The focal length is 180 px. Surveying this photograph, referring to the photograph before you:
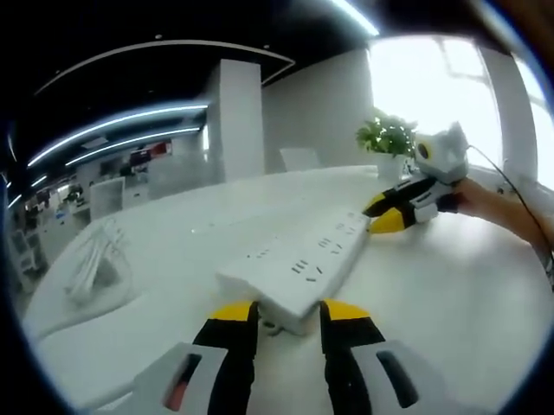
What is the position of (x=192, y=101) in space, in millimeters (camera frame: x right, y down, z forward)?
(-2045, -2602, 3074)

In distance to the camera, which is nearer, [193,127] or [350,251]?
[350,251]

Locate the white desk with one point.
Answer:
(450, 294)

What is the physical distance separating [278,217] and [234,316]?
266 millimetres

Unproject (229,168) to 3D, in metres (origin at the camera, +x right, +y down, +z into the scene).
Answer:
(-0.781, -0.720, 2.459)

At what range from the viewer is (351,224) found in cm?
22.0

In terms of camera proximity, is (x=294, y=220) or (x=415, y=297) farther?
(x=294, y=220)

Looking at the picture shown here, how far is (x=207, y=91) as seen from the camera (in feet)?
7.51

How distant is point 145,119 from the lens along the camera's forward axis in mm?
2862

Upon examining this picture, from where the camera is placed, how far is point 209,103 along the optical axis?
2334 mm

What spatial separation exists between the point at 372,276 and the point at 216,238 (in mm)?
225

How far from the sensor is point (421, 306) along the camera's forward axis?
0.368ft

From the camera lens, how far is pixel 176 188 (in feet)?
2.89

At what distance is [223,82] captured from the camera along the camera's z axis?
1.97m

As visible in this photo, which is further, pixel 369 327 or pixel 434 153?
pixel 434 153

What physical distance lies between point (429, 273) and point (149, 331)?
27.9 centimetres

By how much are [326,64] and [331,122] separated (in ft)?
3.22

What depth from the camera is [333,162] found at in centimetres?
252.3
